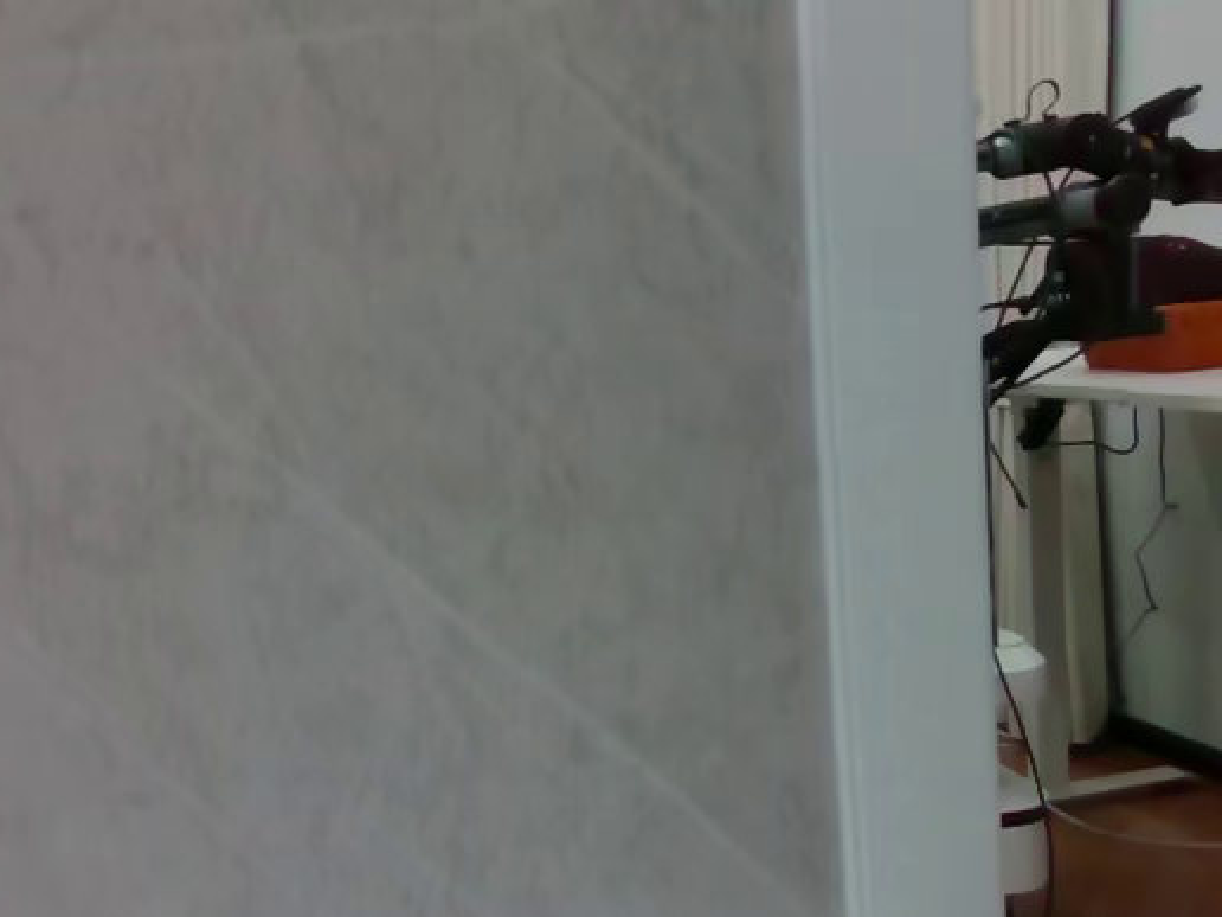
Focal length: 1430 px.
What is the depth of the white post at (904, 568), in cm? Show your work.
Actual size ≈ 5.5 cm
Opposite edges: (824, 571), (985, 565)
Size in the image = sqrt((985 - 824)^2 + (571 - 565)^2) = 161 px
Depth = focal length * actual size / size in the image = 1430 * 5.5 / 161 = 48.9 cm
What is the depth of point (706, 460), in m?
0.498
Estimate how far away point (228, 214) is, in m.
0.456
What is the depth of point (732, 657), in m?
0.511
